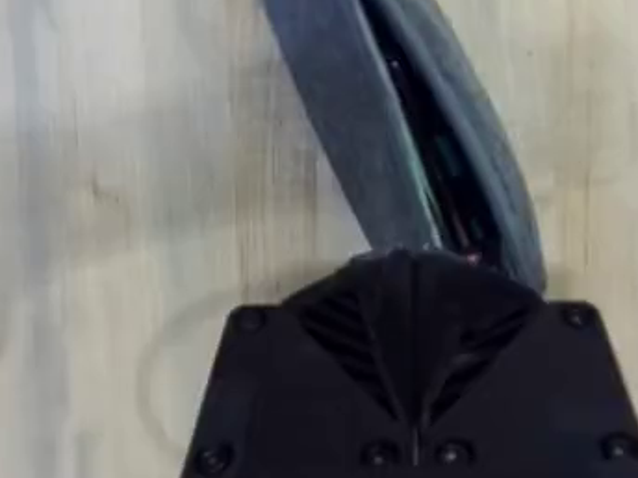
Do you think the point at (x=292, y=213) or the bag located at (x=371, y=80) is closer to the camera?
The bag located at (x=371, y=80)
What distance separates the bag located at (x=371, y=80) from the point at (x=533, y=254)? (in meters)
Approximately 0.111m
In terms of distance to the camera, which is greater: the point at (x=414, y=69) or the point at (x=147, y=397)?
The point at (x=147, y=397)
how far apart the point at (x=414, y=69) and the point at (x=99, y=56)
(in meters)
Approximately 0.188m
